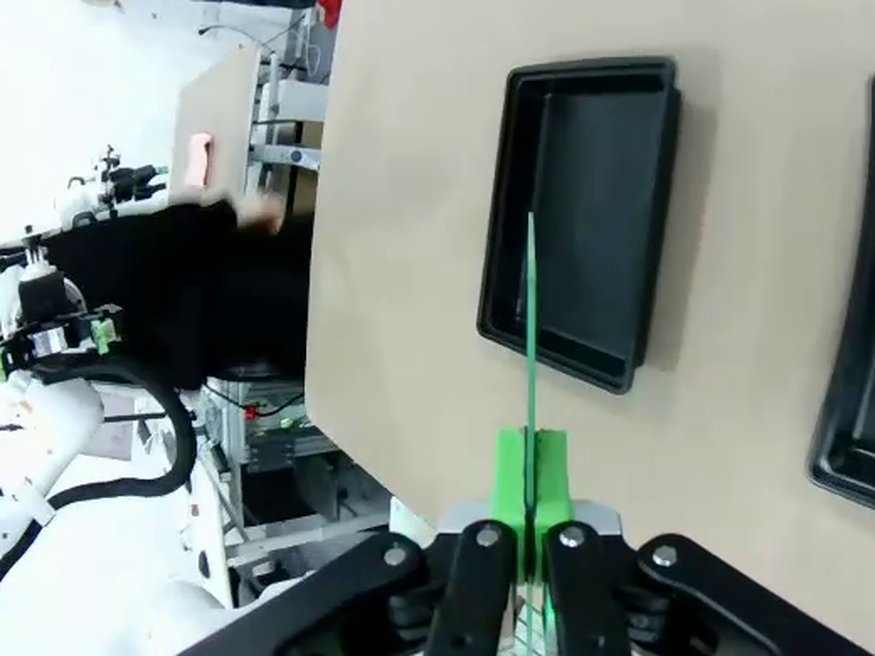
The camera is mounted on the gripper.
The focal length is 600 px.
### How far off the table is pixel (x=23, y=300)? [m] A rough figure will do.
approx. 0.35 meters

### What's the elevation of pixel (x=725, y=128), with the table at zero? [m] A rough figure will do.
approx. 0.00 meters

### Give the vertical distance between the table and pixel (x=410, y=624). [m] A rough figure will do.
approx. 0.25 meters

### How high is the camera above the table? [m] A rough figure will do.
approx. 0.30 meters

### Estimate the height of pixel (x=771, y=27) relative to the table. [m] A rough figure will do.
approx. 0.00 meters

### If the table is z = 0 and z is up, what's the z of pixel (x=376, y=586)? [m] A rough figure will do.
approx. 0.25 meters

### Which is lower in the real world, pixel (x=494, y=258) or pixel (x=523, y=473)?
pixel (x=494, y=258)

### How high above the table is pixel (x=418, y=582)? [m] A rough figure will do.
approx. 0.24 meters

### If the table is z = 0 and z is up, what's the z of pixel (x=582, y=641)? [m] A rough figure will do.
approx. 0.24 meters

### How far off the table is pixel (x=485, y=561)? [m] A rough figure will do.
approx. 0.24 meters

